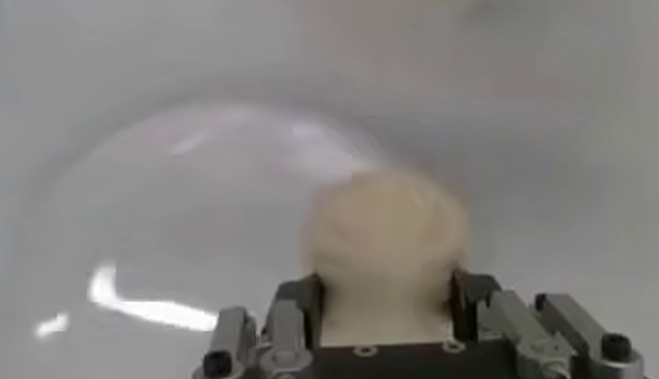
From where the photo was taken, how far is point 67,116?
416 millimetres

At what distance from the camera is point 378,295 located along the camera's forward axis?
229mm

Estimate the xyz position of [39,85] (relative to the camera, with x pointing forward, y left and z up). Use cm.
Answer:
(41.4, 19.6, 7.1)

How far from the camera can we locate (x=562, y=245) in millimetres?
452

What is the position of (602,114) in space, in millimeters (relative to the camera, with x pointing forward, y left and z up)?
(456, -212, 58)

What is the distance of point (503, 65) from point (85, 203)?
312mm

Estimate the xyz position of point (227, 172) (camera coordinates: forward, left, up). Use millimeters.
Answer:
(418, 69, 12)

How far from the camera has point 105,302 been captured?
41.5 centimetres

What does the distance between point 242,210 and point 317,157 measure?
63 millimetres

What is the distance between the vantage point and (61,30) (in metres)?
0.42

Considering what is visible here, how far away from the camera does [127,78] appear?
1.377 ft

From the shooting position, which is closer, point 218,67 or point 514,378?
point 514,378

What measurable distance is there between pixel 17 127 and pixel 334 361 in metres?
0.34

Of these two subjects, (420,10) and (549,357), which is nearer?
(549,357)

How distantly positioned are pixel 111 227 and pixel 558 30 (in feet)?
1.17

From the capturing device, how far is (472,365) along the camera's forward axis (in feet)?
0.52

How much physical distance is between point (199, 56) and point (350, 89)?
10.9 cm

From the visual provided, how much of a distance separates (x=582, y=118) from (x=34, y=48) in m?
0.40

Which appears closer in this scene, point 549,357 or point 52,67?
point 549,357

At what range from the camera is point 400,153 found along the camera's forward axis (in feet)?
1.44

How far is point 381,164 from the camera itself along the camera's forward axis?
425mm
